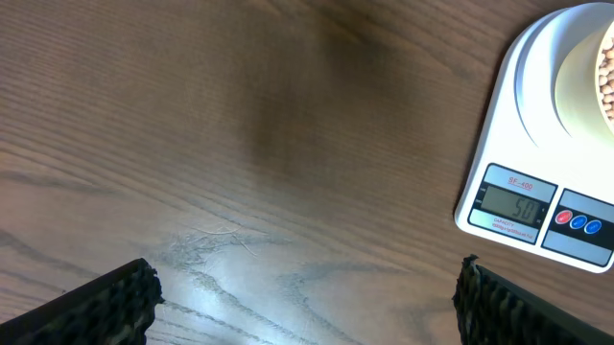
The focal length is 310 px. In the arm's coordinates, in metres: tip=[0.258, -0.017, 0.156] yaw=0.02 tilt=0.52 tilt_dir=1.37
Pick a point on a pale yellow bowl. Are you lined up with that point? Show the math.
Pale yellow bowl: at (580, 110)
Going straight down, the gripper lands at: (283, 222)
Offset right in the image ≈ 0.215 m
Offset up in the image ≈ 0.089 m
Image right, in the arm's axes = (cos(yaw), sin(yaw)) = (cos(0.02), sin(0.02)) = (1.000, 0.020)
Image up, in the arm's axes = (-sin(yaw), cos(yaw)) = (-0.020, 1.000)
Move = offset right * image right + offset up * image up = 0.215 * (1.000, 0.020) + 0.089 * (-0.020, 1.000) = (0.213, 0.093) m
New position = tip + move = (0.258, -0.017) + (0.213, 0.093) = (0.471, 0.076) m
Length of the move = sqrt(0.213^2 + 0.093^2) = 0.232 m
Lined up (within 0.02 m)? 0.232 >= 0.02, so no
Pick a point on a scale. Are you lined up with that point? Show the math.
Scale: at (535, 204)
Going straight down, the gripper lands at: (283, 222)
Offset right in the image ≈ 0.214 m
Offset up in the image ≈ 0.017 m
Image right, in the arm's axes = (cos(yaw), sin(yaw)) = (cos(0.02), sin(0.02)) = (1.000, 0.020)
Image up, in the arm's axes = (-sin(yaw), cos(yaw)) = (-0.020, 1.000)
Move = offset right * image right + offset up * image up = 0.214 * (1.000, 0.020) + 0.017 * (-0.020, 1.000) = (0.214, 0.021) m
New position = tip + move = (0.258, -0.017) + (0.214, 0.021) = (0.472, 0.004) m
Length of the move = sqrt(0.214^2 + 0.021^2) = 0.215 m
Lined up (within 0.02 m)? 0.215 >= 0.02, so no
